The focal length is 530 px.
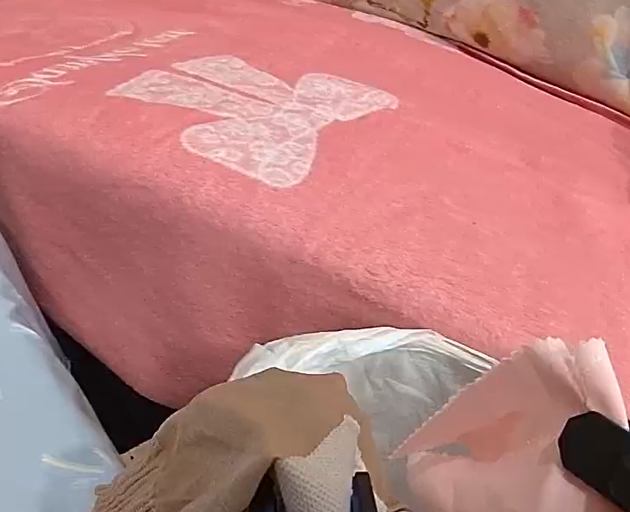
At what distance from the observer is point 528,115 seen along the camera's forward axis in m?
0.665

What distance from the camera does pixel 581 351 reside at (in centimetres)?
13.7

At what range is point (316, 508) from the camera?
0.104 meters

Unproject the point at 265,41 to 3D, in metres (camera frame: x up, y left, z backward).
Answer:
(0.280, 0.062, -0.649)

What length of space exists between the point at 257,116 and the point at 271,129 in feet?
0.085

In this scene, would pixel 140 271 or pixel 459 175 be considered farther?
pixel 459 175

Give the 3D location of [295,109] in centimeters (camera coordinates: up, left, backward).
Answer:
(14.3, 1.9, -50.0)

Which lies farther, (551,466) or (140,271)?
(140,271)

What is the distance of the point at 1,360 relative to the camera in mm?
265

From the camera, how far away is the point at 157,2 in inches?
28.82

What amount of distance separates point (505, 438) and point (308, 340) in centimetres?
17.0

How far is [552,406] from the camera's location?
0.140 metres

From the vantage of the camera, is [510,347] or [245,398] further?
[510,347]

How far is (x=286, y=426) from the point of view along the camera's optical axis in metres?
0.118

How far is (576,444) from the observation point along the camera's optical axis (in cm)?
12.7

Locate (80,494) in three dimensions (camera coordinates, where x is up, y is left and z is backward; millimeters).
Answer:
(-110, 114, -218)

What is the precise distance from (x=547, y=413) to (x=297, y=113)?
1.323 feet

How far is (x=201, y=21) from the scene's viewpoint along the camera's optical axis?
2.243ft

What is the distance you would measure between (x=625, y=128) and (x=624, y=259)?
1.498ft

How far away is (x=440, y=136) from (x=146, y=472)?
475mm

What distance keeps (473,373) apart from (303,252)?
0.137 m

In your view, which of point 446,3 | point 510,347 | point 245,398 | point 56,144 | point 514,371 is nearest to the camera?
point 245,398

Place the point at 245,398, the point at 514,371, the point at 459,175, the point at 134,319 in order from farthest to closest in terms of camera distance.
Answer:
the point at 459,175
the point at 134,319
the point at 514,371
the point at 245,398
